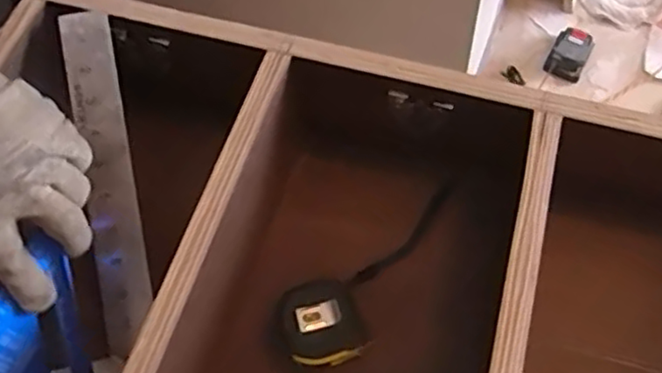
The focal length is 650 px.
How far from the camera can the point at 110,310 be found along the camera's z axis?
522 mm

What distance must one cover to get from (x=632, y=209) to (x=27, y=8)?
536mm

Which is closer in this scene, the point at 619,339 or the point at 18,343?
the point at 18,343

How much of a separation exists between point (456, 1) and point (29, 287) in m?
0.61

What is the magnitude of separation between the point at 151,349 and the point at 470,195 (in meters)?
0.28

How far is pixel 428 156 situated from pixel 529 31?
3.096 ft

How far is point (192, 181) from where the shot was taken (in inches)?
23.97

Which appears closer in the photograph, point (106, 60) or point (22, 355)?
point (22, 355)

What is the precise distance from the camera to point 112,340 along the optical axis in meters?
0.52

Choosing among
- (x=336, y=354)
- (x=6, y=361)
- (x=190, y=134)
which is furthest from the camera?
(x=190, y=134)

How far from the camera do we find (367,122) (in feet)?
1.93

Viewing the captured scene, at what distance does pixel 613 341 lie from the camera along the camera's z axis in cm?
51.7

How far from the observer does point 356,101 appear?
0.59 metres

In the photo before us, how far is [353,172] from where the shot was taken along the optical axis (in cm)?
60.4

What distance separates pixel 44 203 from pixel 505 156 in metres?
0.33

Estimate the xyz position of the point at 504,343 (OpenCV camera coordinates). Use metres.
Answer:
(0.108, 0.096, 0.402)

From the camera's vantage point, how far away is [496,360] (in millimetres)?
400

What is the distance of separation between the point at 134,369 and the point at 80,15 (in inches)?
11.23

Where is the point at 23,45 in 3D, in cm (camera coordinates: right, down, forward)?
(-24.2, -11.3, 53.5)

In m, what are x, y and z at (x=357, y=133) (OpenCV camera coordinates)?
(0.026, -0.049, 0.596)

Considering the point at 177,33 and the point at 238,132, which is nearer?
the point at 238,132

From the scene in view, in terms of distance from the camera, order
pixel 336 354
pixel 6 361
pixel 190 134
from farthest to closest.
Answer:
1. pixel 190 134
2. pixel 336 354
3. pixel 6 361

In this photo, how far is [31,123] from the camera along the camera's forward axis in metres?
0.43
